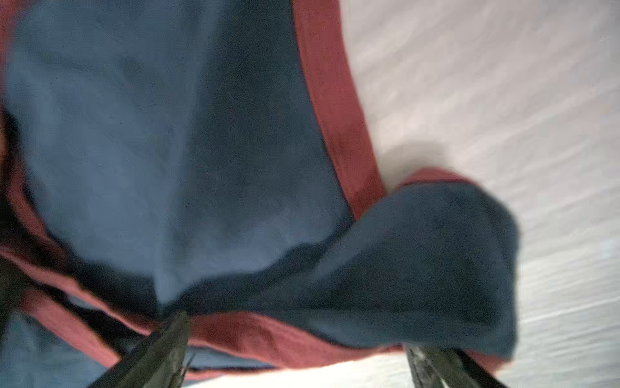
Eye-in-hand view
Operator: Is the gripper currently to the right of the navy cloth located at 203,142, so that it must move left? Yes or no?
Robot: Yes.
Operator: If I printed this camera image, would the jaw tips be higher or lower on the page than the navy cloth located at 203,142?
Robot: Lower.
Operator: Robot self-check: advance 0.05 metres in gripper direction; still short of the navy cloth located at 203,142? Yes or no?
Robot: No.
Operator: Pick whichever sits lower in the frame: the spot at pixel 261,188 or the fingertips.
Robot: The fingertips.
